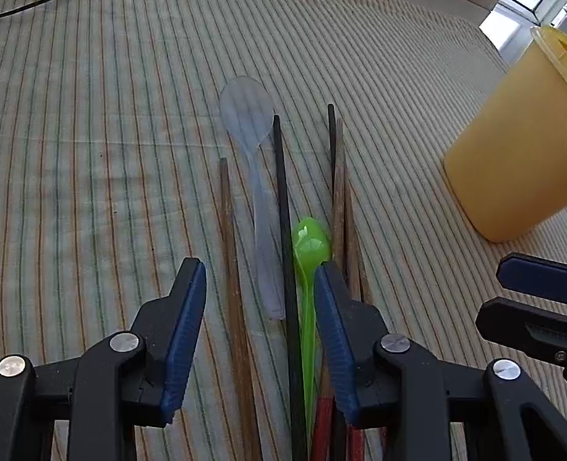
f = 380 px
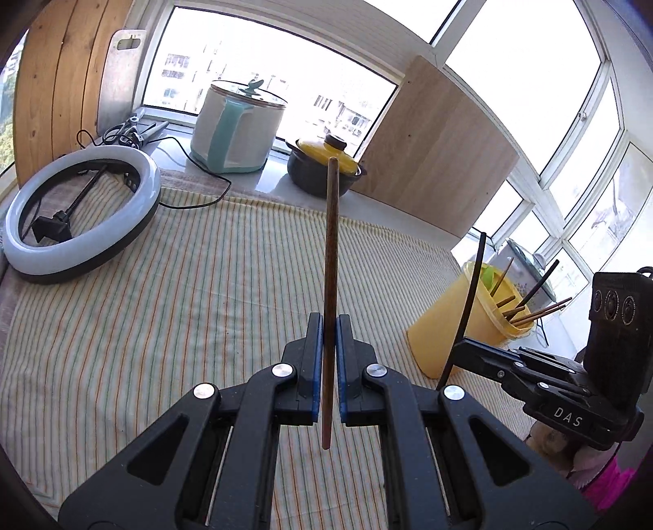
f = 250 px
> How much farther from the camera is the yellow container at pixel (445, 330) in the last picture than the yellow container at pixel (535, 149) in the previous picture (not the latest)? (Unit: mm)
72 mm
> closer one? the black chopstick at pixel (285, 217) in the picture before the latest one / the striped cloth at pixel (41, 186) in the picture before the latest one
the striped cloth
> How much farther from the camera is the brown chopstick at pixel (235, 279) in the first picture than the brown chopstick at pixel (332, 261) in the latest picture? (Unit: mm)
62 mm
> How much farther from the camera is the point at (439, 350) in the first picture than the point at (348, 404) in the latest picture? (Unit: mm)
144 mm
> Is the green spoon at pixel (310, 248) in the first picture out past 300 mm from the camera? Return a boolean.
false
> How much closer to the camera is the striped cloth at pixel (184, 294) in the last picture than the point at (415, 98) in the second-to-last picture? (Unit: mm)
100 mm
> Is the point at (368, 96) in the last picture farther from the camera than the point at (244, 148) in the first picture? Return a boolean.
true
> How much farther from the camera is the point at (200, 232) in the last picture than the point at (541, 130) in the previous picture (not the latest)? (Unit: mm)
100 mm
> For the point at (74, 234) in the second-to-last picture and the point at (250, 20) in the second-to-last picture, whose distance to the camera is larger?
the point at (250, 20) in the second-to-last picture
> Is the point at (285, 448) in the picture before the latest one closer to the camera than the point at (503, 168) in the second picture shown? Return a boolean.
true
